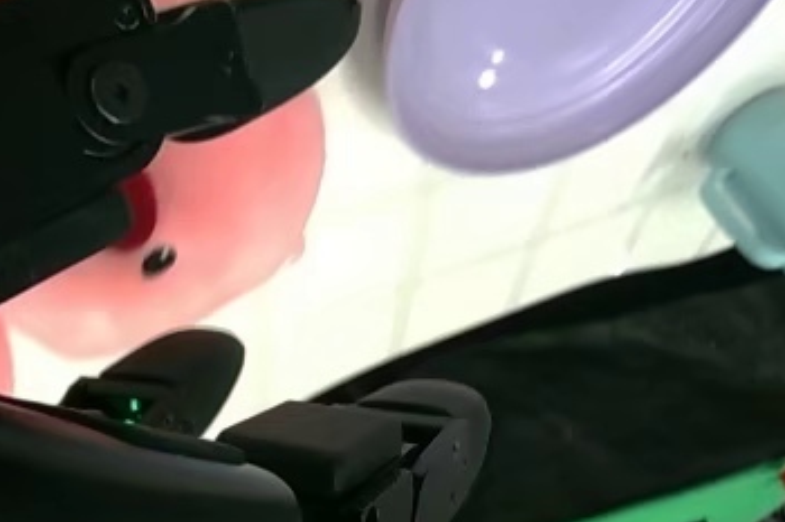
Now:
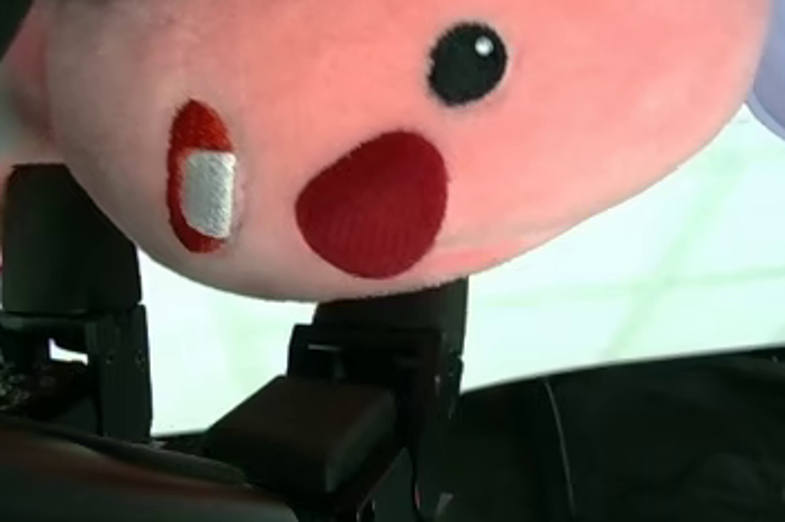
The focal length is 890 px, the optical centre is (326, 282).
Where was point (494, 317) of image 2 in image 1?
[301, 338]
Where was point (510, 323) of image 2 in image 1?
[314, 341]
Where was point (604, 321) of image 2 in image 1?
[381, 323]
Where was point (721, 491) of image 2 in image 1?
[517, 449]
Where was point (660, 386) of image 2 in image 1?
[450, 378]
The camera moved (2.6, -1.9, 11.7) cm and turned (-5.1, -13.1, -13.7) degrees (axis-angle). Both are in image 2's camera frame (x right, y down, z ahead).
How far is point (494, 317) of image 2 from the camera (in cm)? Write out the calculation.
Same point in image 1: (301, 338)
Lens distortion: small
With the camera's turn undone = (301, 338) rotated by (5.1, 13.1, 13.7) degrees = (502, 276)
Parallax in y = 276 − 317 = -41 px
Pixels from centre = 276 − 282 = -6 px
Depth = (focal length × move down − pixels from centre × move ahead) / parallax = (890 × (-1.9) − (-6) × 11.7) / (-41) = (-1691 − (-70.2)) / (-41) = -1620.8 / (-41) = 39.5 cm
